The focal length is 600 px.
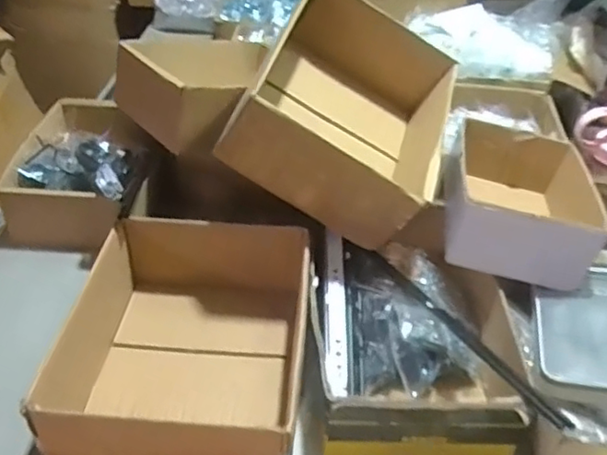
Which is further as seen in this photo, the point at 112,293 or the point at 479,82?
the point at 479,82

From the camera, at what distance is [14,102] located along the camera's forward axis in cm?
116.1

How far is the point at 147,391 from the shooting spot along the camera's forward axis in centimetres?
68.3

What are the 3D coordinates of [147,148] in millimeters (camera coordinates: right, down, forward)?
(-266, -135, 1022)

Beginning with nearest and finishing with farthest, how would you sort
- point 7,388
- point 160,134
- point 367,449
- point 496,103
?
point 367,449 → point 7,388 → point 160,134 → point 496,103

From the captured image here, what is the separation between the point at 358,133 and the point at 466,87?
37.7cm

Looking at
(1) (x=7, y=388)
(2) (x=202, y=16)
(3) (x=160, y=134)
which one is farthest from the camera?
(2) (x=202, y=16)

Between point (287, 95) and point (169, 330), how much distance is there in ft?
1.21

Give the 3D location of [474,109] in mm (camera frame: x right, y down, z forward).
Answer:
(331, -229, 1186)

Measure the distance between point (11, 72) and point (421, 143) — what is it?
2.630 ft

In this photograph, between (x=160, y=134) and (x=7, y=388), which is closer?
(x=7, y=388)

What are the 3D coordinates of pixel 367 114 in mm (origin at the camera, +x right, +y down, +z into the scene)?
(100, -175, 946)

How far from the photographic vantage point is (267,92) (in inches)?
32.53

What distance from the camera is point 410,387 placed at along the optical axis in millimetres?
709

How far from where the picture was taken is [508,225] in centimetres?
69.8

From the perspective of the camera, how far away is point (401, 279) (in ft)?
2.67

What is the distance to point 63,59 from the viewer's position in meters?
1.95

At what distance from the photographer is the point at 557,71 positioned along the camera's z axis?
4.133ft

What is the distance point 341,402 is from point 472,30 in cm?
91.0

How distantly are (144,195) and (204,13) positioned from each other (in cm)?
82.7

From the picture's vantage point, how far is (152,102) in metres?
0.85

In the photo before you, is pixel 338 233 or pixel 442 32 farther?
pixel 442 32

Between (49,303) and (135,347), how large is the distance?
0.14 m
